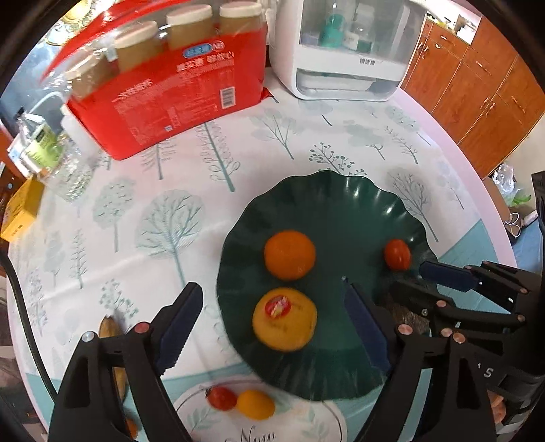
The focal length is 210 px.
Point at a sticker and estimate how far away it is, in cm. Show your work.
Pixel: (278, 306)
Edges: (268, 315), (288, 299)
Span in the image = sqrt((288 - 268)**2 + (315 - 299)**2) = 26 px
Physical span ~ 1.9 cm
Depth = focal length * physical span / span in the image = 210 * 1.9 / 26 = 15.3 cm
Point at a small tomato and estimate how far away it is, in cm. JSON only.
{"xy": [398, 254], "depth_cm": 18.9}
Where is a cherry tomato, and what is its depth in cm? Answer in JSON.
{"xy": [222, 398], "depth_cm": 14.3}
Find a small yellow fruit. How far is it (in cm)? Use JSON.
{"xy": [255, 405], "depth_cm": 13.8}
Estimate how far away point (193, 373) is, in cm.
16.8
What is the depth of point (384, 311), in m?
0.082
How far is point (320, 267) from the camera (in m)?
0.207
